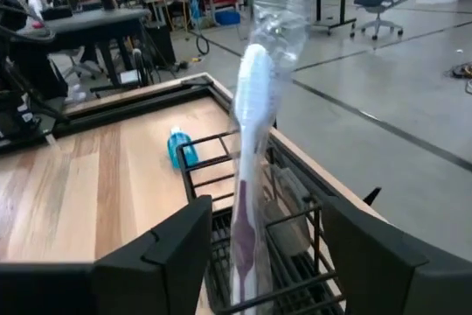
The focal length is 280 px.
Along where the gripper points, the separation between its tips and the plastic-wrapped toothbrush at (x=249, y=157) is 1.5 cm.
